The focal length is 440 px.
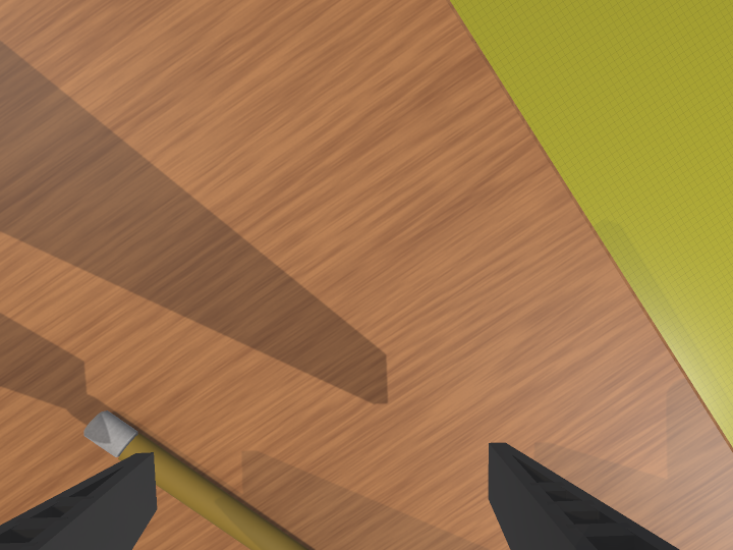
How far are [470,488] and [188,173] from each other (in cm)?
14.1

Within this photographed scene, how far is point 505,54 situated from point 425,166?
0.787 m

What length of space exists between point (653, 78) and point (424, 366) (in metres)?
0.923

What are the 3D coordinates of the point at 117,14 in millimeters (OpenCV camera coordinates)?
(-78, -81, 136)

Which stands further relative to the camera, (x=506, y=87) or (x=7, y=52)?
(x=506, y=87)

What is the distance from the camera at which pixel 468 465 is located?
0.150 meters

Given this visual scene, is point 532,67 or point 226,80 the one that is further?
point 532,67

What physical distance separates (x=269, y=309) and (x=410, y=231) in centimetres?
5.3

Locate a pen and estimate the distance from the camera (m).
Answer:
(190, 486), 0.139 m

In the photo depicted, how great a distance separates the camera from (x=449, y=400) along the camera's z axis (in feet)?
0.485

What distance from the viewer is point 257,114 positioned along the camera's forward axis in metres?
0.140

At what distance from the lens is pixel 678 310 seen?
2.752 feet

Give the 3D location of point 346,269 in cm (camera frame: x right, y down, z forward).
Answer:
(-0.7, -0.2, 14.4)

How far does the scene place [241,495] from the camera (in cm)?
14.8

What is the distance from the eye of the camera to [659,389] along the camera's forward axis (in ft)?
0.490

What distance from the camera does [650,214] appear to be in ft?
2.705

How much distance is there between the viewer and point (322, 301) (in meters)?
0.144
